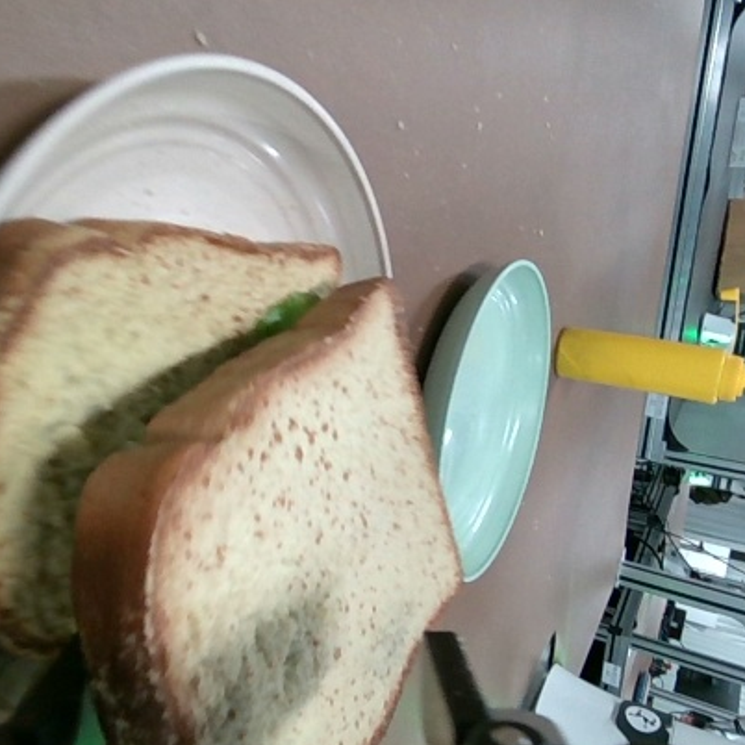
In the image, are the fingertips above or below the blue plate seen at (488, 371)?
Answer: below
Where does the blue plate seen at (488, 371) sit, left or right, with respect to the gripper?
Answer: right
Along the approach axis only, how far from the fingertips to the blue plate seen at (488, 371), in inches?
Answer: 12.7 inches
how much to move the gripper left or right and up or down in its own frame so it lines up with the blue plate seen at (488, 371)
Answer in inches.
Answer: right 5.0 inches and up 1.8 inches
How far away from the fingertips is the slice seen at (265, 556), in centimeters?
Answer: 3.4 centimeters
